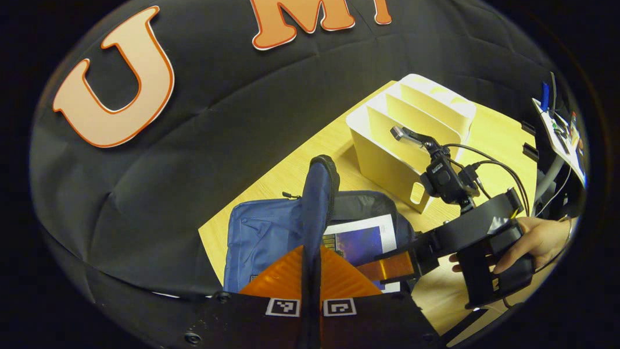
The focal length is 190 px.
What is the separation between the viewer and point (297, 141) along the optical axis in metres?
0.630

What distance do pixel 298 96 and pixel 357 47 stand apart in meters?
0.300

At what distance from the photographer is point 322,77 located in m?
0.500

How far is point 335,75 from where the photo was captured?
1.710ft

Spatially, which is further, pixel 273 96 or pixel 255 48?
pixel 273 96

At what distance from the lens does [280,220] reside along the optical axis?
37.5 centimetres

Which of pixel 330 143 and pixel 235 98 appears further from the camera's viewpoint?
pixel 330 143

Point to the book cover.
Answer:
[362, 238]

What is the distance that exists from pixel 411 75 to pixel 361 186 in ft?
1.446

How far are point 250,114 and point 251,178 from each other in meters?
0.250

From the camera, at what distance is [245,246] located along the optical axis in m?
0.346

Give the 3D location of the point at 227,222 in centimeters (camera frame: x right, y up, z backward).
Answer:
(-26.7, -17.8, -54.3)

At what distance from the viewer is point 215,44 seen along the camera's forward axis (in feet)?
0.800

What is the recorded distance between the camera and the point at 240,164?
52.3 centimetres

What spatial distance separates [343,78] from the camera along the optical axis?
1.809 feet

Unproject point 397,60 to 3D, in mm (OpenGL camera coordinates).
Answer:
(427, 622, -662)

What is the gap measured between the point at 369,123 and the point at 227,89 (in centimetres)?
35.4

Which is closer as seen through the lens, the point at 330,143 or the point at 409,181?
the point at 409,181
